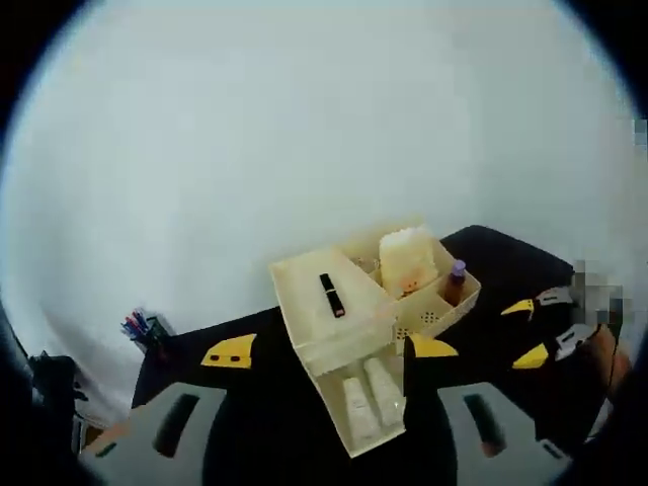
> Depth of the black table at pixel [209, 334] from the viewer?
Roughly 43.4 centimeters.
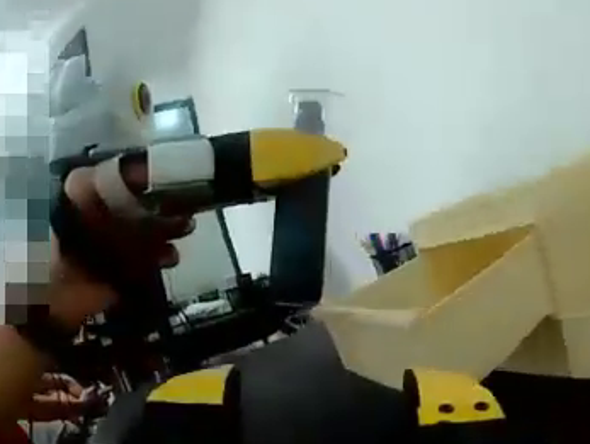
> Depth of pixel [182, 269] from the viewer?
Roughly 249.5 centimeters.
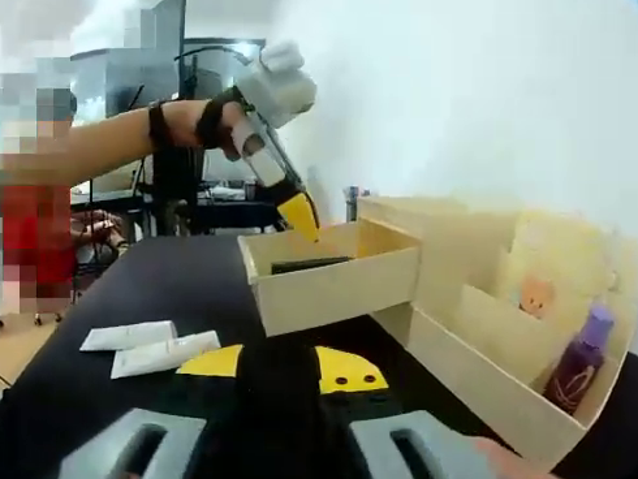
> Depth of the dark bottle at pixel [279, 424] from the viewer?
Roughly 17.2 centimeters.
